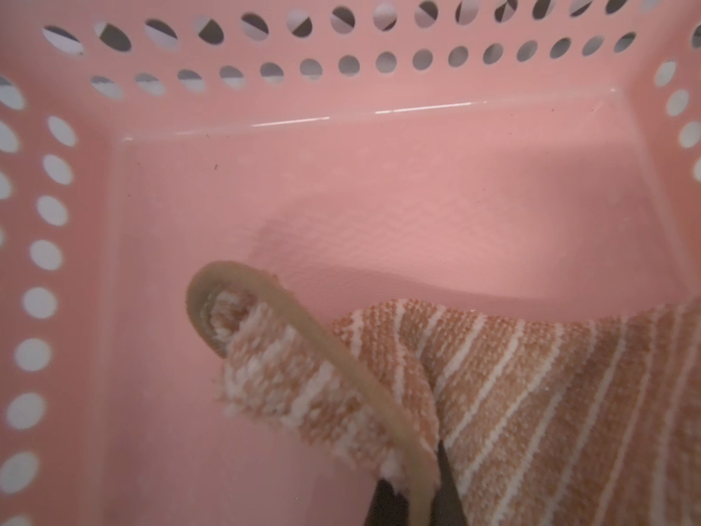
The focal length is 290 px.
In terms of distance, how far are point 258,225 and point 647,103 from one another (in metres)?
0.18

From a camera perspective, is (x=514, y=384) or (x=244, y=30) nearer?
(x=514, y=384)

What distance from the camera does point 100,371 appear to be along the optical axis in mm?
108

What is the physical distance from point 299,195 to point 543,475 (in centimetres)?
11.9

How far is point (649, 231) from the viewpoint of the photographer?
0.11 m

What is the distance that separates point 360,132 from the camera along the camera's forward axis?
0.426ft

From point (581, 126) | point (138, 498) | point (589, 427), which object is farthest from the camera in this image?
point (581, 126)

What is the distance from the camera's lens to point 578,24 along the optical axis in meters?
0.11

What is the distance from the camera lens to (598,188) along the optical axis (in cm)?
11.8

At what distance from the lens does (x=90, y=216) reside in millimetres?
118

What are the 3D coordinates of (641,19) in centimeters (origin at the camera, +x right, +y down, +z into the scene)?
(11.5, -9.1, 10.6)

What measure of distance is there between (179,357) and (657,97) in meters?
0.22

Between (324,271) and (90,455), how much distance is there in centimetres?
9.2

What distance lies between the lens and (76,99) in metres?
0.12

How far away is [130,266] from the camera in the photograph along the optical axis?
117 mm

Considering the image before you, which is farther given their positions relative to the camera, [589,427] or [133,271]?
[133,271]

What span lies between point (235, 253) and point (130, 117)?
0.222 ft

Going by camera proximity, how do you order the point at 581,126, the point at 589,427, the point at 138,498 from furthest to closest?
the point at 581,126 → the point at 138,498 → the point at 589,427

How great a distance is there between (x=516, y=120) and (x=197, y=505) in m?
0.18

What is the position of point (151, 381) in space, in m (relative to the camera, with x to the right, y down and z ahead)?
(-0.067, 0.038, 0.107)

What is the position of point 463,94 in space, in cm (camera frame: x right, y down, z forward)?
(5.1, -7.0, 12.8)

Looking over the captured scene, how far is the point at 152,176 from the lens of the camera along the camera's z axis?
128mm
